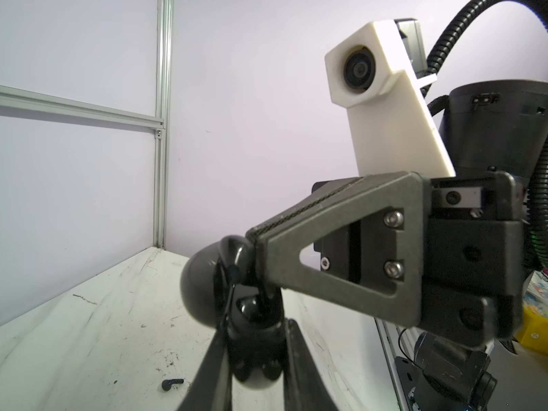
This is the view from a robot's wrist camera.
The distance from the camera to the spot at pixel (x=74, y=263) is 21.2 inches.
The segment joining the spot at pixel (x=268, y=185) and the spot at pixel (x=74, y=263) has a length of 21.1 inches.
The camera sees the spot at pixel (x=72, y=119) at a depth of 18.7 inches.
